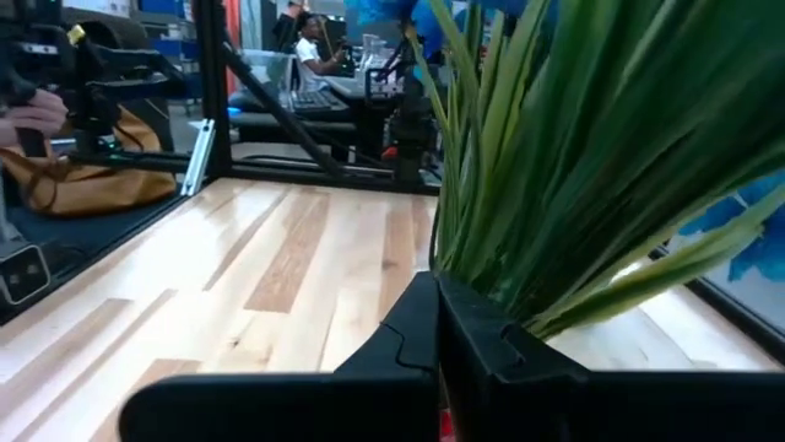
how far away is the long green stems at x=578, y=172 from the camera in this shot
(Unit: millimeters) 98
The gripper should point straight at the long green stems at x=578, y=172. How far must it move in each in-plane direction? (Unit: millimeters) right by 34, then up by 33
